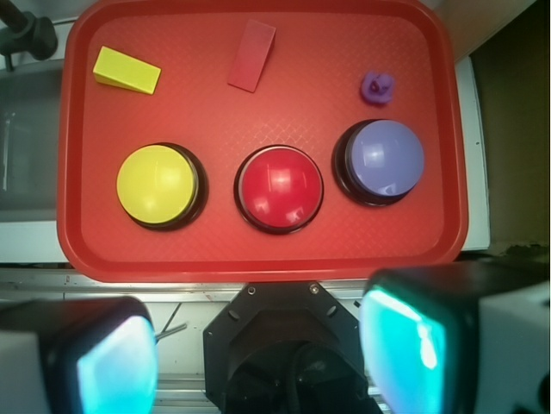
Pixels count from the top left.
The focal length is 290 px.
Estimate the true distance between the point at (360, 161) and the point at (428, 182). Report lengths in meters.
0.091 meters.

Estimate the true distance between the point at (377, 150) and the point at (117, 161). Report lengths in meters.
0.248 meters.

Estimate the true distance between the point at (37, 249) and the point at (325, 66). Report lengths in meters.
0.356 meters.

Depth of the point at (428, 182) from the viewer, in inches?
11.3 inches.

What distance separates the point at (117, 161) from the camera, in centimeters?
27.7 centimeters.

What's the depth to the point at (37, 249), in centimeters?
28.3 centimeters.

